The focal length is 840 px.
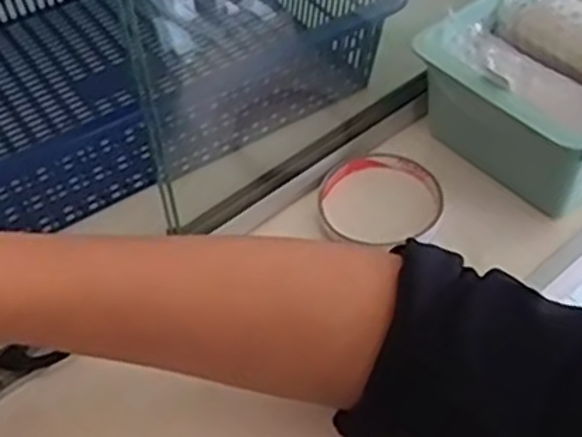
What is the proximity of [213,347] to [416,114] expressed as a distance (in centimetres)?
27.0

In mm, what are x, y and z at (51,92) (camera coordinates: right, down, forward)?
(-175, -93, 634)

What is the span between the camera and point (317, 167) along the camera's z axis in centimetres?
56.5

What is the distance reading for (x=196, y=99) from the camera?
0.62 metres

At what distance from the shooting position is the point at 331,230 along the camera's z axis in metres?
0.53

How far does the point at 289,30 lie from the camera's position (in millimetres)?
658

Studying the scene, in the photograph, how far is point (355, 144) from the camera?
1.868 feet

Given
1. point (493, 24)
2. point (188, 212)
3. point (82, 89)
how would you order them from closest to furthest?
1. point (188, 212)
2. point (493, 24)
3. point (82, 89)

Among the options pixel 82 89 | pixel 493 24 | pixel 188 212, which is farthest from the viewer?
pixel 82 89

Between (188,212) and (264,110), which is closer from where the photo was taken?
(188,212)

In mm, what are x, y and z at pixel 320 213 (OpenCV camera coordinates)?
(19, -3, 540)

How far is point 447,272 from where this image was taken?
1.376ft

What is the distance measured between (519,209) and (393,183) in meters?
0.09

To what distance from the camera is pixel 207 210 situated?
525mm

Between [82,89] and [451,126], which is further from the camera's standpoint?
[82,89]

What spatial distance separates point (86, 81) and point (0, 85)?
62 millimetres

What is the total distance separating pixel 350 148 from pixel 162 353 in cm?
23.9

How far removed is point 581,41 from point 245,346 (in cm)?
32.7

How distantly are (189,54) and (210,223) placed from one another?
0.20 meters

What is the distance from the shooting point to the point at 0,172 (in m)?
0.58

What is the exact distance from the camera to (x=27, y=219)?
21.55 inches

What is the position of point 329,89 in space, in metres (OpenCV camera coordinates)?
(0.028, -0.095, 0.612)
